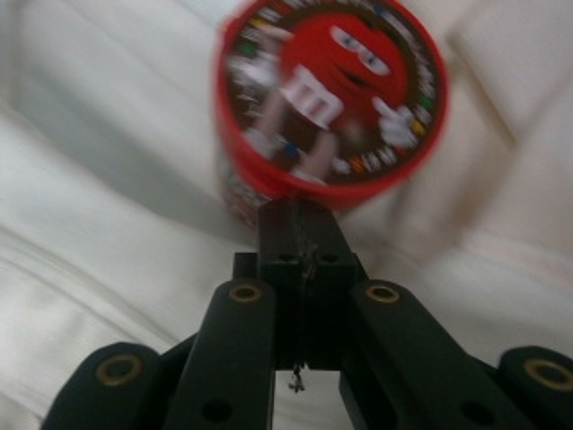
Camera distance of point (228, 83), in m? Answer: 0.101
In this picture, how far from the camera is point (88, 275), in m? Answer: 0.105
Point (151, 76) is how far from the camera, in m? Answer: 0.172
point (17, 40) vs point (412, 312), which is further away Answer: point (17, 40)
So how far away from us is point (523, 167) in this picture, in m? Answer: 0.130
What's the depth to point (570, 54), in m? Answer: 0.135
how far apart point (17, 40) and point (88, 275)
I need it in m. Answer: 0.126
